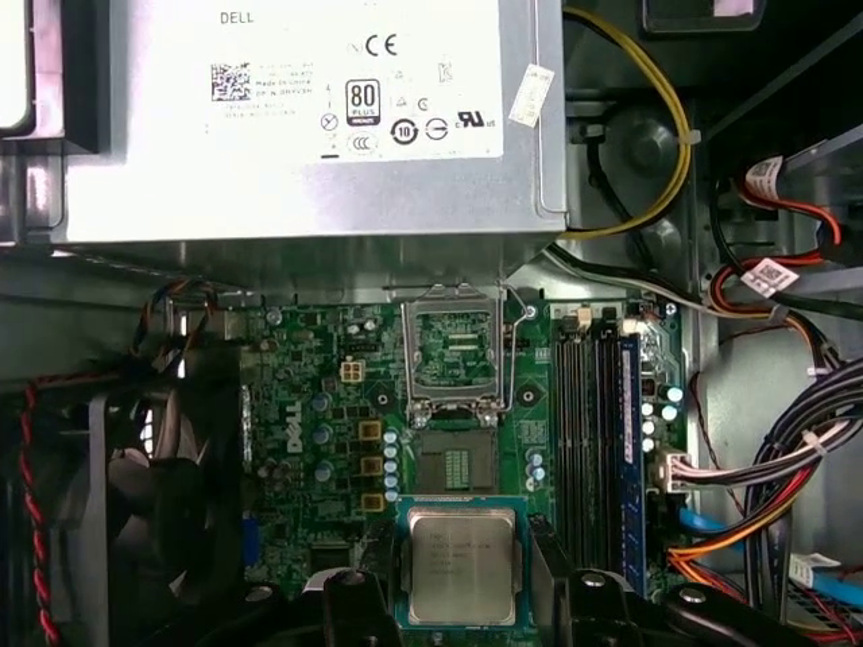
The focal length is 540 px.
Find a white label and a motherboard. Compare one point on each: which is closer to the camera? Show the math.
White label: pixel (325, 81), depth ≈ 13.5 cm
Motherboard: pixel (451, 417), depth ≈ 27.4 cm
Depths: 13.5 < 27.4
Closer: white label
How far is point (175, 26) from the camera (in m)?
0.136
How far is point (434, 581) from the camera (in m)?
0.145
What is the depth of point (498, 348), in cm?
27.4
